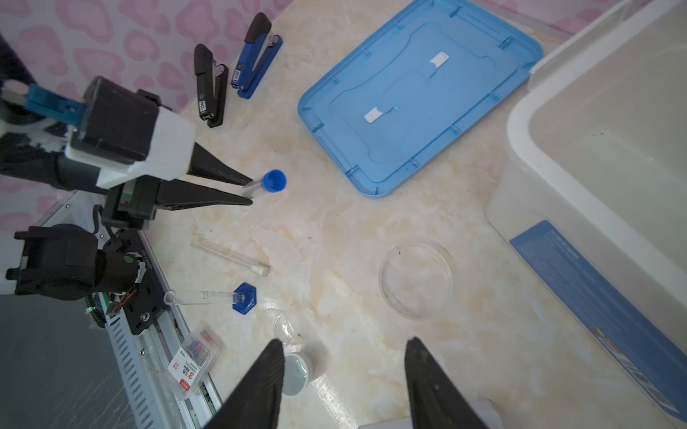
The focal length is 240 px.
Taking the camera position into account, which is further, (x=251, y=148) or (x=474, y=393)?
(x=251, y=148)

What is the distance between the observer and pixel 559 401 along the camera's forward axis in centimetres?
25.0

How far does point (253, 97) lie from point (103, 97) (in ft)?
1.416

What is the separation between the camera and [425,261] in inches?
12.71

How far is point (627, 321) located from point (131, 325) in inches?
24.47

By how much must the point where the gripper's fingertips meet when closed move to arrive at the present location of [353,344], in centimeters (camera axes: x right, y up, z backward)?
(1.6, -10.9, -22.2)

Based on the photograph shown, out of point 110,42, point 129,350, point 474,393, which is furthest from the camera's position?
point 110,42

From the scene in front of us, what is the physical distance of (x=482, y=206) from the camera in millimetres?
324

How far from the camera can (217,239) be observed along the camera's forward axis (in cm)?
42.0

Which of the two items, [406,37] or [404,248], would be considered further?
[406,37]

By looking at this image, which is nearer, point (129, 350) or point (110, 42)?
point (129, 350)

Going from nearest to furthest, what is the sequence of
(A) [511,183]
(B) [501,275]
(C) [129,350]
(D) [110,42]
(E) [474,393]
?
(A) [511,183], (E) [474,393], (B) [501,275], (C) [129,350], (D) [110,42]

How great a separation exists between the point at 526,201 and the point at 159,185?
0.996 ft

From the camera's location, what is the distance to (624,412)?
23.6 centimetres

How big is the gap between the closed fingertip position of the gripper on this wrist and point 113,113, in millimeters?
145

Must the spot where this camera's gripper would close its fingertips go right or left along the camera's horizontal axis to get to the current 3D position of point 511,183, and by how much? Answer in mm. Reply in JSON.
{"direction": "right", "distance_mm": 152}

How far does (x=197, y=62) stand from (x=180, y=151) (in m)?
0.469

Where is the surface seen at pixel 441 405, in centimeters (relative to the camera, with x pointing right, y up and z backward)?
(2.6, -4.7, -6.3)

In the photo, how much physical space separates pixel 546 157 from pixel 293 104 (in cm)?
41.5

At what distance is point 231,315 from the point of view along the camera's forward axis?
37.3 cm

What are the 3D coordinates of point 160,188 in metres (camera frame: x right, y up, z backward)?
(-0.142, 0.019, -0.189)

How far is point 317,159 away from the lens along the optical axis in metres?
0.414

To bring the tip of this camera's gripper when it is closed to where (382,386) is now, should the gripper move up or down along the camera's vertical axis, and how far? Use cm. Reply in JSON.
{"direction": "down", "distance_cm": 14.7}

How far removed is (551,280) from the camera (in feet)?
0.818

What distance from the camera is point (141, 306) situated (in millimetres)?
408

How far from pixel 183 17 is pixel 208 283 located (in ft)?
1.725

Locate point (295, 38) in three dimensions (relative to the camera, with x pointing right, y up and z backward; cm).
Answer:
(-10.0, 35.5, -51.7)
